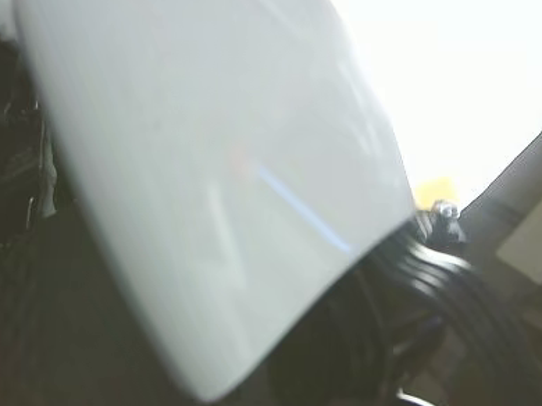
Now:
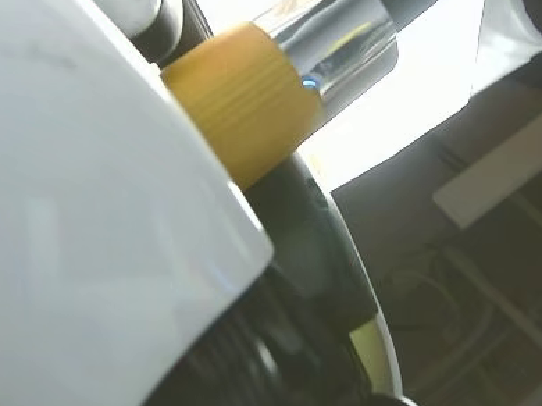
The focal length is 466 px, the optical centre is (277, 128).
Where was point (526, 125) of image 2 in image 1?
out of view
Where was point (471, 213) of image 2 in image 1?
out of view
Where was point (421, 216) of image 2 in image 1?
[489, 278]
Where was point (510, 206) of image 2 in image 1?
out of view
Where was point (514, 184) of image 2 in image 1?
out of view
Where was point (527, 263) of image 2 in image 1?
out of view
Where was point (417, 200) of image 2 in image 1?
[480, 262]
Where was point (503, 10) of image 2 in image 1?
out of view
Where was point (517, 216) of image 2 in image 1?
out of view
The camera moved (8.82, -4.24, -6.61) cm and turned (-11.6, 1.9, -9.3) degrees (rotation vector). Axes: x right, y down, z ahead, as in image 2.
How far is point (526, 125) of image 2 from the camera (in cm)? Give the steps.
Match in image 1: out of view, so can't triangulate
Estimated depth ~ 219.6 cm
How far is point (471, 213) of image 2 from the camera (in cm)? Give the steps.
Match in image 1: out of view, so can't triangulate
Estimated depth ~ 207.8 cm
